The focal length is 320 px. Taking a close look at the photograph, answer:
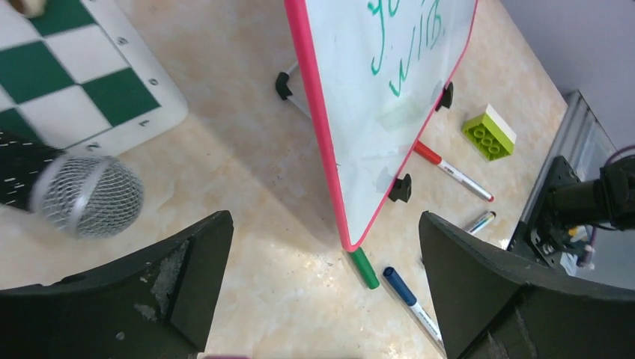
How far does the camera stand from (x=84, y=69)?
22.8 centimetres

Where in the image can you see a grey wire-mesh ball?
[89, 196]

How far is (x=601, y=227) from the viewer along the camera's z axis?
42.1 centimetres

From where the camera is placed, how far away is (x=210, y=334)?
228mm

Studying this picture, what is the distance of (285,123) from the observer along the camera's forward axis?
0.299m

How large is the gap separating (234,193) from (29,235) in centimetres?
12.8

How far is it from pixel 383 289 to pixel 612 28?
0.635 metres

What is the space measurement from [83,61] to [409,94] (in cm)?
24.6

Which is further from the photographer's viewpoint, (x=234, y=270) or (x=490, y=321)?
(x=234, y=270)

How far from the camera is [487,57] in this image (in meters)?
0.512

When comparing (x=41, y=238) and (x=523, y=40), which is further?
(x=523, y=40)

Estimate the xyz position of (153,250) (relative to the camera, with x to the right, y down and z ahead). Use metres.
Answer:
(-0.050, 0.021, 0.095)

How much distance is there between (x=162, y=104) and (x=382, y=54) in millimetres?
169

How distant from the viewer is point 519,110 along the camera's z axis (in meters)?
0.523

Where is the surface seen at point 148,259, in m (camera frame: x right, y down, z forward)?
(-0.048, 0.022, 0.088)

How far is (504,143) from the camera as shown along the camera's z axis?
41.6 centimetres

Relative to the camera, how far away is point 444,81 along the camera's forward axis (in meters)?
0.371

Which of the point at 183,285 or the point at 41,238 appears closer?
the point at 183,285
